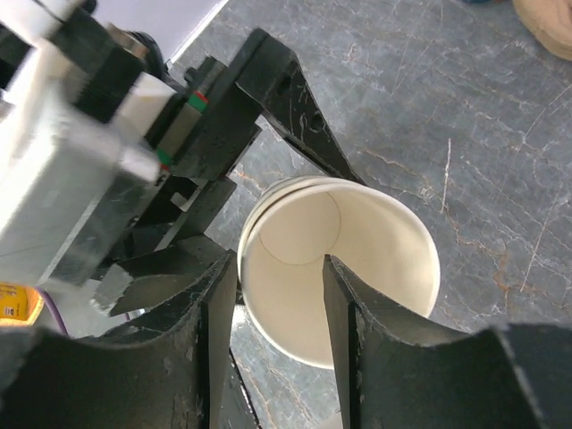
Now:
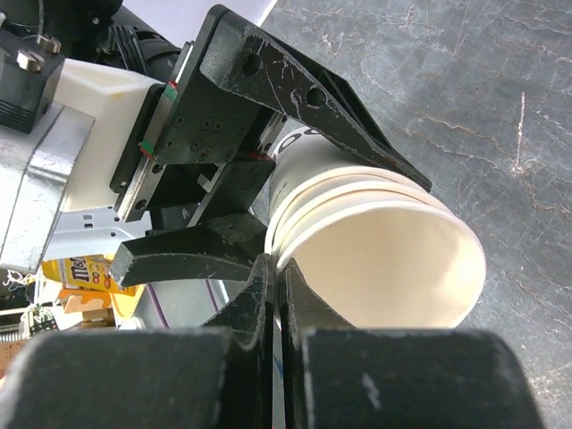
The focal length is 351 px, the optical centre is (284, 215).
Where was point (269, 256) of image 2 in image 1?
moved
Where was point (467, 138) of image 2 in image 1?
[401, 173]
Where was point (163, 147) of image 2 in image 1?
moved
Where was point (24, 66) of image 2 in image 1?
moved
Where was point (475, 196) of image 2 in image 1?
hidden
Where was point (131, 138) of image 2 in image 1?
moved
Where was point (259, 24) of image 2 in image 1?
[197, 34]
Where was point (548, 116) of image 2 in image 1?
[469, 162]
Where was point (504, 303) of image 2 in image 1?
hidden
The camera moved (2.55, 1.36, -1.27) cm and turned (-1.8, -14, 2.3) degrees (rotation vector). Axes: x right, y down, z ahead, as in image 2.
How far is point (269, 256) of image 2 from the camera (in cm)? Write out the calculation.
In image 1: it moved, so can't triangulate
Depth by eye ~ 14.4 cm
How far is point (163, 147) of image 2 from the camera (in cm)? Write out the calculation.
In image 1: it moved, so can't triangulate
Depth by eye ~ 13.3 cm
